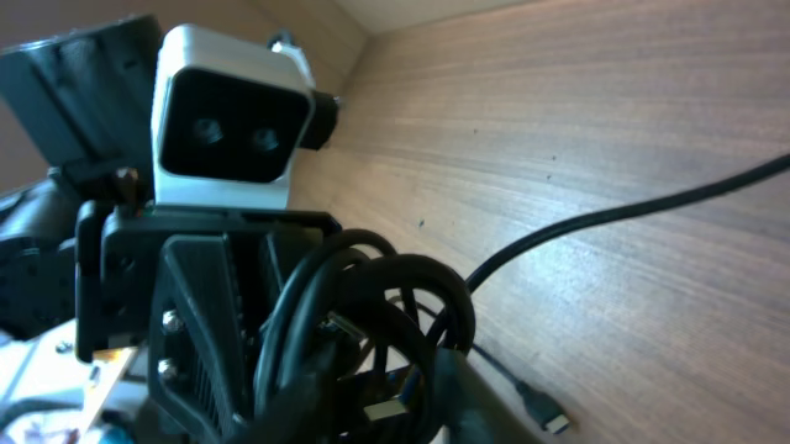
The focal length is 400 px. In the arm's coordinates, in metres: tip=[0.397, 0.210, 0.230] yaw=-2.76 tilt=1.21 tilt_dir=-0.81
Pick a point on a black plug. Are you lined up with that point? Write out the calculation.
Black plug: at (544, 411)
Going straight down, the gripper lands at: (421, 377)
Gap right in the image ≈ -0.077 m (measured in the arm's xy plane; from this camera angle, the point appears right of the landing spot)
Gap up in the image ≈ 0.032 m (measured in the arm's xy plane; from this camera angle, the point appears below the landing spot)
Image right, in the arm's axes = (cos(yaw), sin(yaw)) = (cos(-2.76), sin(-2.76)) = (-0.928, -0.372)
Image up, in the arm's axes = (-sin(yaw), cos(yaw)) = (0.372, -0.928)
Move = gap right * image right + gap up * image up = -0.077 * (-0.928, -0.372) + 0.032 * (0.372, -0.928) = (0.083, -0.001) m
Target = tip + move = (0.397, 0.210) + (0.083, -0.001) = (0.480, 0.209) m
Distance to move = sqrt(0.083^2 + (-0.001)^2) = 0.083 m
Lined up (within 0.02 m)? 0.083 >= 0.02, so no
